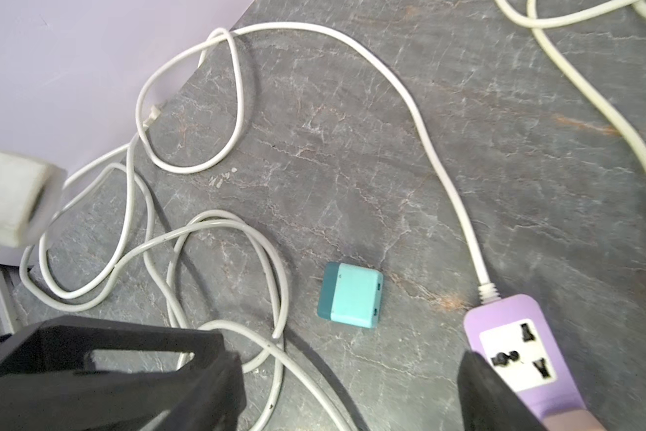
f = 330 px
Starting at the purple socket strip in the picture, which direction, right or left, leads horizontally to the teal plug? left
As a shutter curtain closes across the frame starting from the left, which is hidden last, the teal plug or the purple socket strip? the purple socket strip
